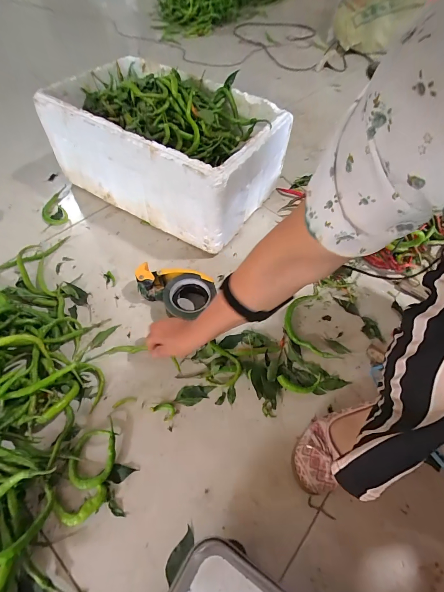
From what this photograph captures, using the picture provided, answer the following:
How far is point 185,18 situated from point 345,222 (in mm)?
1866

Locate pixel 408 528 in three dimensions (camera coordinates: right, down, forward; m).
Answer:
(0.276, 0.344, 0.440)

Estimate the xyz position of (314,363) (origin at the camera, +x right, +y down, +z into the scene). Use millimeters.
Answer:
(183, 133, 587)

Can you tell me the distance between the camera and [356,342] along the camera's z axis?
2.027 feet

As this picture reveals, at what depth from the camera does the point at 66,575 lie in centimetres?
39.7

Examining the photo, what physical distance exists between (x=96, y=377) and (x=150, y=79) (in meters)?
0.669

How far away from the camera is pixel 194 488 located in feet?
1.527

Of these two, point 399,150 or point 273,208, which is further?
point 273,208

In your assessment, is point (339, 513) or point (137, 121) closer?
point (339, 513)

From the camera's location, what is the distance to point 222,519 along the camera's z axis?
0.442 metres

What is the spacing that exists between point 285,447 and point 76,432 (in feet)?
1.157

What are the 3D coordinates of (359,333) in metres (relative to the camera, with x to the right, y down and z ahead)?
(0.290, 0.080, 0.628)

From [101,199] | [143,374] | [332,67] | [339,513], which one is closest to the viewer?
[339,513]

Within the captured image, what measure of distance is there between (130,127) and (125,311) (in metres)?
0.415

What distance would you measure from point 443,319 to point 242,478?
0.415 m

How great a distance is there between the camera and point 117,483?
18.01 inches

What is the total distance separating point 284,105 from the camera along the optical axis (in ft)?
3.791

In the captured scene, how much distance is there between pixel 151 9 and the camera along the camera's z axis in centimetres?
163.8

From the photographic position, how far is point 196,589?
0.332 m

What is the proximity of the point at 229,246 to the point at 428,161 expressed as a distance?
62.1 centimetres

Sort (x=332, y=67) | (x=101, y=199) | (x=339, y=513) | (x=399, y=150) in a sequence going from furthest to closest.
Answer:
1. (x=332, y=67)
2. (x=101, y=199)
3. (x=339, y=513)
4. (x=399, y=150)

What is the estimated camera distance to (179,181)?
60.6 centimetres

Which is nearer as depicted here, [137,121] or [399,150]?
[399,150]
